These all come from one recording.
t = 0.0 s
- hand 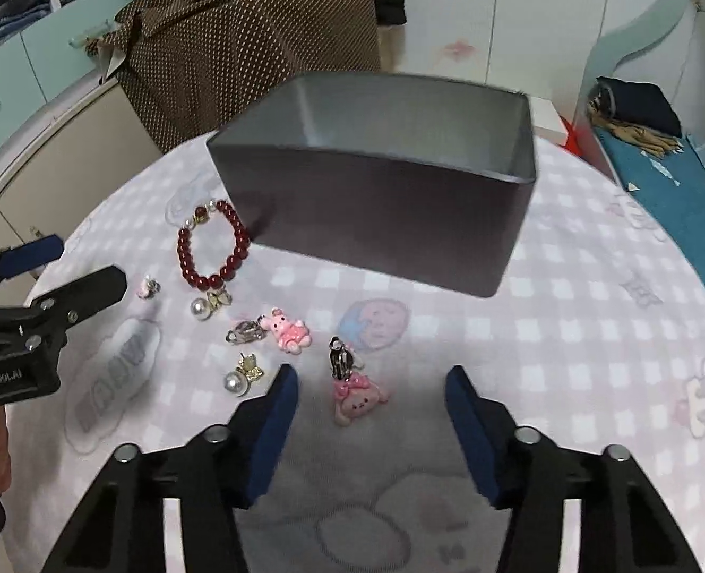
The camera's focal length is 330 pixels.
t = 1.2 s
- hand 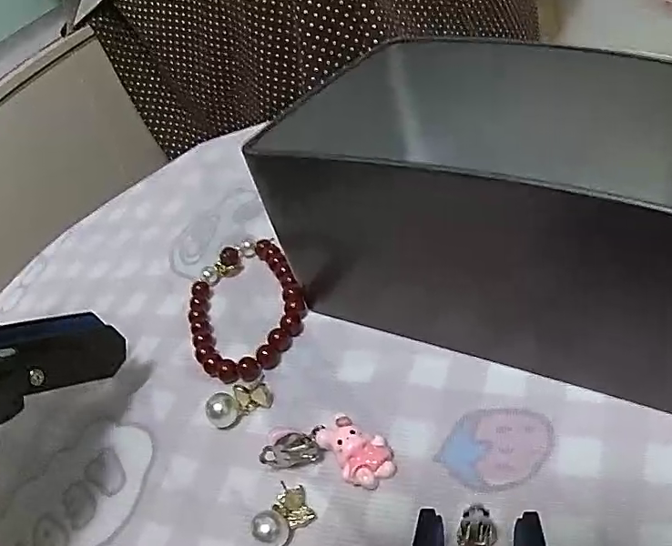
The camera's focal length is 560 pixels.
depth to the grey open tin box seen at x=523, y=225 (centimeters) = 12
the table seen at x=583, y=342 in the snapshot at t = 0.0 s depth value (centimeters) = 12
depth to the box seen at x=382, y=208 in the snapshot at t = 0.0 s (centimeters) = 13
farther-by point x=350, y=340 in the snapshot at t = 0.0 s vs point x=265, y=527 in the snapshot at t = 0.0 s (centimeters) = 4
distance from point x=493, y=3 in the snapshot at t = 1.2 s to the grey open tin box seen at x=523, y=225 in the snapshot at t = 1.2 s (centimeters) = 76
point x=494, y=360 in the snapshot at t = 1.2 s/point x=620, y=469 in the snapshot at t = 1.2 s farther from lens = point x=494, y=360 in the snapshot at t = 1.2 s
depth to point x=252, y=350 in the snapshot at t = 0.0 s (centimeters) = 15
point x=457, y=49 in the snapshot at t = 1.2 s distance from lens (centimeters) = 20
